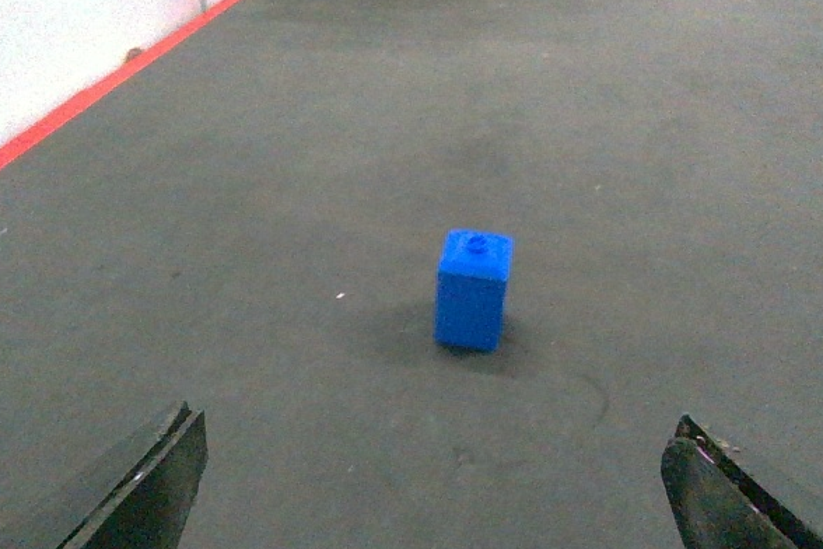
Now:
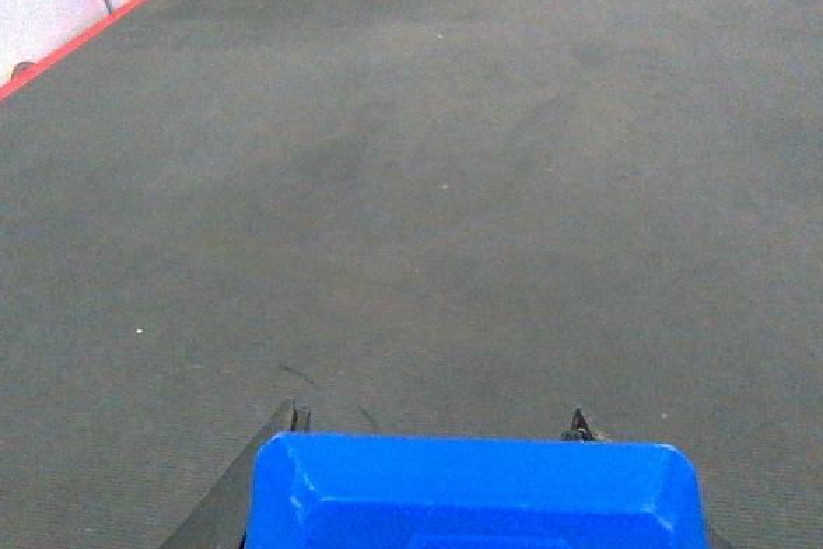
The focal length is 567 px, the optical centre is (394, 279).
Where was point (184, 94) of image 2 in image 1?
[307, 88]
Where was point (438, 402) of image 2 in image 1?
[657, 373]
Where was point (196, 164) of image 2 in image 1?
[343, 151]
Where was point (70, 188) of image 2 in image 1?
[223, 164]
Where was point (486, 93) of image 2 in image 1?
[607, 108]
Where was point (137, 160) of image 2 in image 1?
[282, 144]
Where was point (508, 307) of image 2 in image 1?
[694, 295]
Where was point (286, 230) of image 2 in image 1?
[454, 215]
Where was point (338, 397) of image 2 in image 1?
[559, 363]
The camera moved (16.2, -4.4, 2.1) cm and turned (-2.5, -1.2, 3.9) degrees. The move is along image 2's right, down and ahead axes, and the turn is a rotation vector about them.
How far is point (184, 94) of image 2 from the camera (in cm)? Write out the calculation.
Same point in image 1: (307, 88)
Lens distortion: small
With the camera's turn undone = (307, 88) rotated by (2.5, 1.2, -3.9) degrees = (304, 67)
Shift in x = 304 - 184 = 120 px
Pixels from centre = 304 - 394 = -90 px
Depth = (focal length * move right - pixels from centre * move ahead) / shift = (567 * 16.2 - (-90) * 2.1) / 120 = (9185.4 - (-189)) / 120 = 9374.4 / 120 = 78.1 cm
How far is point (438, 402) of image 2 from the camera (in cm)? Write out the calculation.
Same point in image 1: (657, 373)
Lens distortion: small
With the camera's turn undone = (657, 373) rotated by (2.5, 1.2, -3.9) degrees = (675, 330)
Shift in x = 675 - 438 = 237 px
Pixels from centre = 675 - 394 = 281 px
Depth = (focal length * move right - pixels from centre * move ahead) / shift = (567 * 16.2 - 281 * 2.1) / 237 = (9185.4 - 590.1) / 237 = 8595.3 / 237 = 36.3 cm
